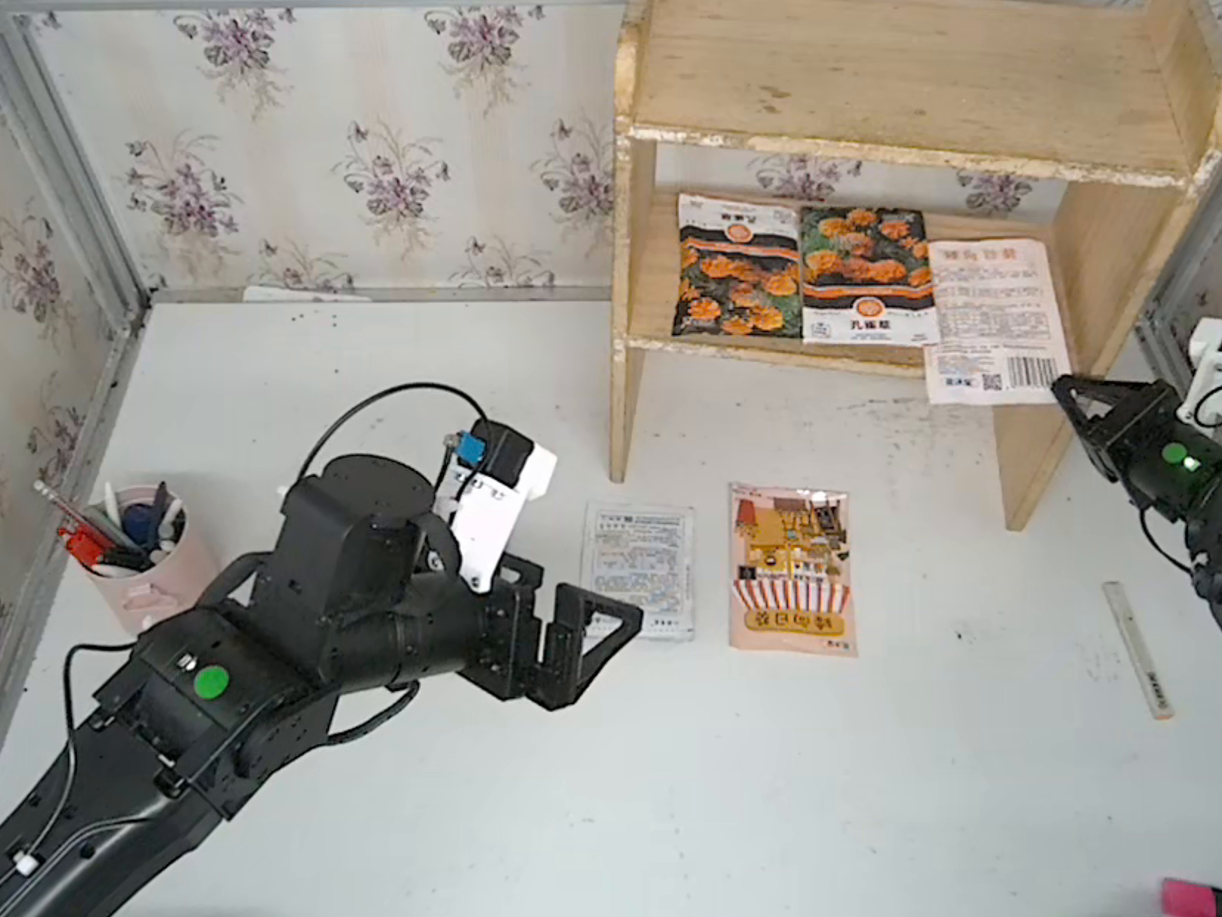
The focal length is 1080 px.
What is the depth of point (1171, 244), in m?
0.75
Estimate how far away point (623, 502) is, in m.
1.05
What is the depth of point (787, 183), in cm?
117.5
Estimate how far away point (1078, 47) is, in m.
0.80
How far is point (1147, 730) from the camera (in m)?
0.92
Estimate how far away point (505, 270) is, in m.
1.25
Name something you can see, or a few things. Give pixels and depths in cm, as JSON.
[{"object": "pink storefront seed bag", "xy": [788, 551], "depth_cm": 101.1}]
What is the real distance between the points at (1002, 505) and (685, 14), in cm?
56.3
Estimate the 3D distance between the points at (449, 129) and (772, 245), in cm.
36.9
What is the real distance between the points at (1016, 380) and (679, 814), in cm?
44.0
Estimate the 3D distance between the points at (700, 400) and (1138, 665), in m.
0.47
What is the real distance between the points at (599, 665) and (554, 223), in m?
0.69
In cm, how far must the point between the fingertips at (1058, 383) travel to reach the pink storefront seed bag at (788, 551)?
29.0
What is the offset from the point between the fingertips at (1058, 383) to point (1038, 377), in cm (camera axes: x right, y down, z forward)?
-1.2, -0.5, 1.1
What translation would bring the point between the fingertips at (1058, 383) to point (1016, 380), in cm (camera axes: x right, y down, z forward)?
-3.0, -0.2, 1.0
